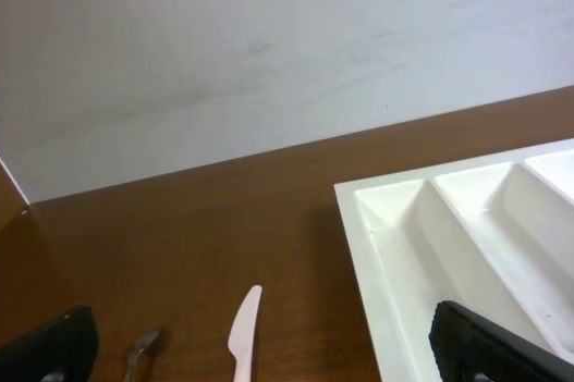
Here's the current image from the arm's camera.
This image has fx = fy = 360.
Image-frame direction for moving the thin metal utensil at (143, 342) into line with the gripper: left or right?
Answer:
Right
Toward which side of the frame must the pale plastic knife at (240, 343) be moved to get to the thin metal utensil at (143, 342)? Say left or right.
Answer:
Left
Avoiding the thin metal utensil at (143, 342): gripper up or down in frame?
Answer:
Up
